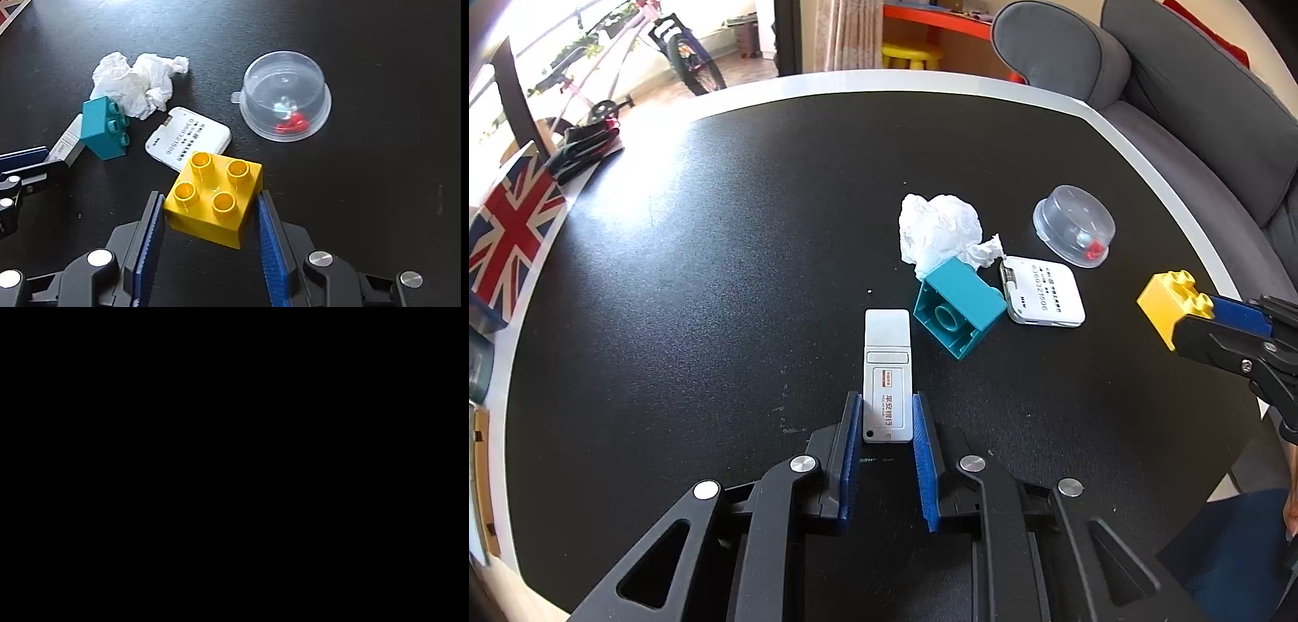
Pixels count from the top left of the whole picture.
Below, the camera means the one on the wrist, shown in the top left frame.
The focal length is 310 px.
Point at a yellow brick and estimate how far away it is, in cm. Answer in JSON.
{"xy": [215, 189], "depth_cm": 11.8}
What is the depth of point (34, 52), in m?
0.33
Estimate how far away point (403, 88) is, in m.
0.18
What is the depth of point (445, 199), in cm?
13.9
